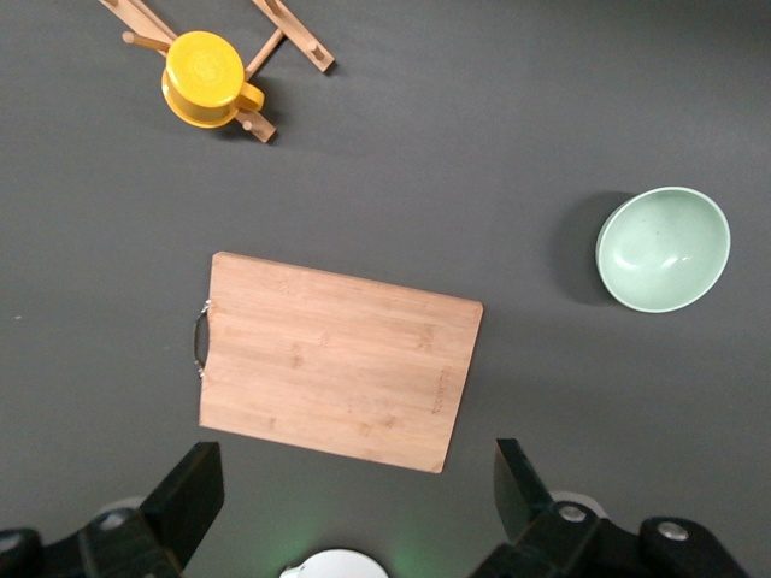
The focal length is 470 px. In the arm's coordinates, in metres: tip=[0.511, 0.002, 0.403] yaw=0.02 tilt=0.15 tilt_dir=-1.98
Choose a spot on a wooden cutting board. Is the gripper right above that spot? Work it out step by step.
Wooden cutting board: pixel (328, 361)
Spot straight below the gripper: (402, 268)
Error right in the image ≈ -0.094 m
Error up in the image ≈ -0.117 m
Image right, in the arm's axes = (cos(yaw), sin(yaw)) = (cos(0.02), sin(0.02)) = (1.000, 0.020)
Image up, in the arm's axes = (-sin(yaw), cos(yaw)) = (-0.020, 1.000)
Move = error right · image right + error up · image up = -0.094 · (1.000, 0.020) + (-0.117) · (-0.020, 1.000) = (-0.092, -0.119) m
Target = tip + move = (0.511, 0.002) + (-0.092, -0.119) = (0.419, -0.117) m
Distance to move = √((-0.092)² + (-0.119)²) = 0.150 m
Lined up (within 0.02 m)? 0.150 ≥ 0.02, so no
